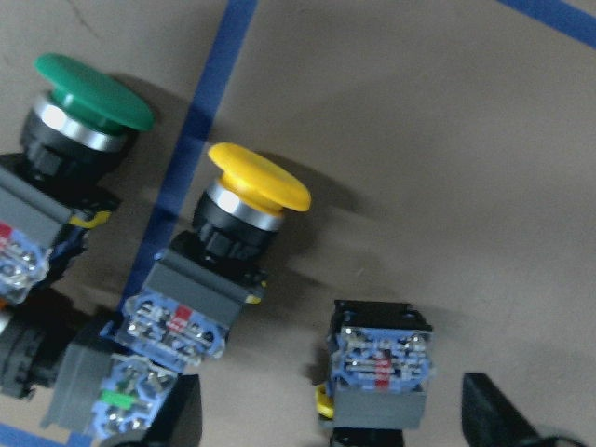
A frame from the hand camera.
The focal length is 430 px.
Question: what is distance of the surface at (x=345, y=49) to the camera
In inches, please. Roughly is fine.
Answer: I'd say 6 in.

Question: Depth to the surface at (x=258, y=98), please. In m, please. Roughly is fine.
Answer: Approximately 0.16 m.

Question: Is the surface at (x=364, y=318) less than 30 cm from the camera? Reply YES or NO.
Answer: YES.

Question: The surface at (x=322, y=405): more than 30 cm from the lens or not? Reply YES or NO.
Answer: NO.

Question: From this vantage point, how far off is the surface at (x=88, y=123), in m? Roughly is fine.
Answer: The surface at (x=88, y=123) sits about 0.14 m away.

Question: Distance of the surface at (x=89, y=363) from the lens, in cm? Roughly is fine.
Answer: 15 cm, roughly.

